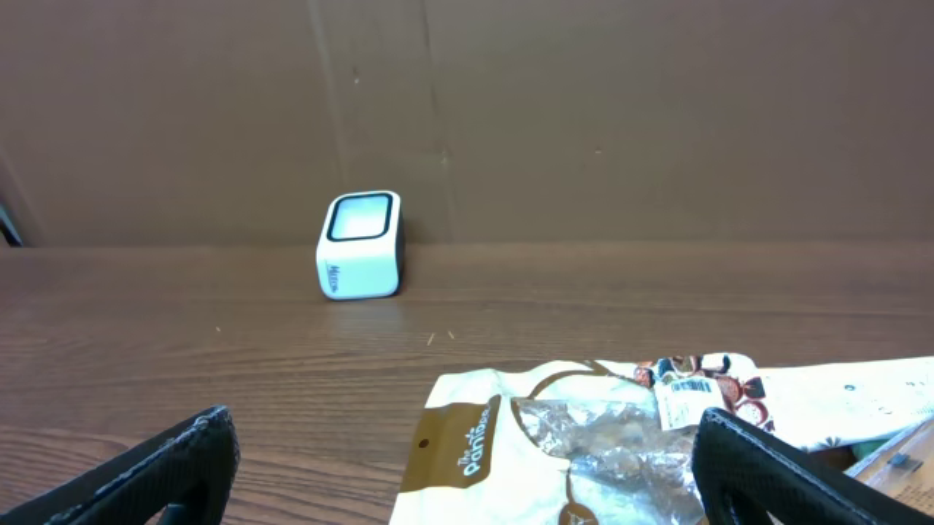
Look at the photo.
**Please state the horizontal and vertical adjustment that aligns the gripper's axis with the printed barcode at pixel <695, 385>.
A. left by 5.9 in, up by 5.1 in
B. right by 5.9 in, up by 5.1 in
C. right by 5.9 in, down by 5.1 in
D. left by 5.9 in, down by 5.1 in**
C.

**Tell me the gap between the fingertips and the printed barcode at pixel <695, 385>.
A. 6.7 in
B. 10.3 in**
B.

